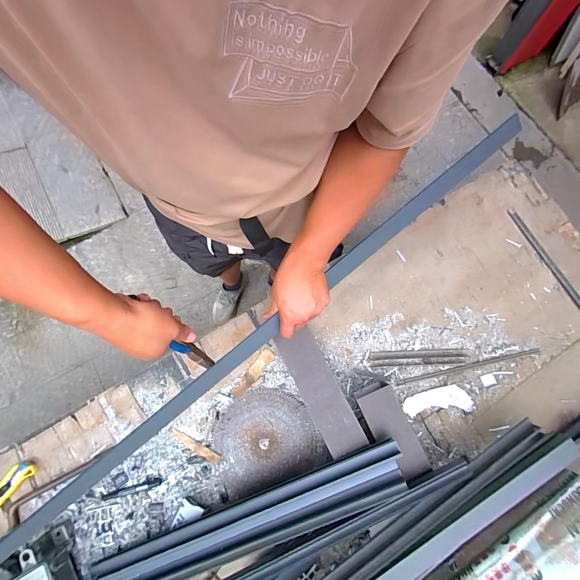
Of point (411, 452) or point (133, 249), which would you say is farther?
point (133, 249)

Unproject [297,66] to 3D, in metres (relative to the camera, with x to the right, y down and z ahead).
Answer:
(0.005, -0.153, 0.201)

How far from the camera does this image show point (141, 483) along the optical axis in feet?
2.16

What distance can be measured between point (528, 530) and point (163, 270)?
1552 mm

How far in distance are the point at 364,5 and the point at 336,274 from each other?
1.387 ft

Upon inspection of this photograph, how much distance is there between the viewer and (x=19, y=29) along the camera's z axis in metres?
0.19

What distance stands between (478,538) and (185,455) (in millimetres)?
643

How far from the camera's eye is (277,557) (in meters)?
0.64

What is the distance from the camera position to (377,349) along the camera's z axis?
2.380 ft

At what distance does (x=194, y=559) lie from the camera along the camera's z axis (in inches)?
24.70

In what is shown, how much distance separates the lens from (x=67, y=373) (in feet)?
4.57

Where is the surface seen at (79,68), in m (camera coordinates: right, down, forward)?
(-0.149, -0.158, 0.209)

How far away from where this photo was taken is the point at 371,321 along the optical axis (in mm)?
737

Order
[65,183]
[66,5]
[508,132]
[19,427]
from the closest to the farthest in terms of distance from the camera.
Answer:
[66,5]
[508,132]
[19,427]
[65,183]

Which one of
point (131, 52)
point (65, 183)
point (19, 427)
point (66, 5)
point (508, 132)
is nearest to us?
point (66, 5)

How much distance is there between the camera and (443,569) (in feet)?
1.94

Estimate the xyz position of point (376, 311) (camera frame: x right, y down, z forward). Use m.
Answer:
(0.218, 0.054, 0.738)

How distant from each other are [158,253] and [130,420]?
1030 mm

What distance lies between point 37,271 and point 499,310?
89.0 centimetres

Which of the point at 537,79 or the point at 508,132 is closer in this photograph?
the point at 508,132

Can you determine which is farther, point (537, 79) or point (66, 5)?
point (537, 79)

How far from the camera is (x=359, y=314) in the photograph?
738 mm

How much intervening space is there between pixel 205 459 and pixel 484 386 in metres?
0.68
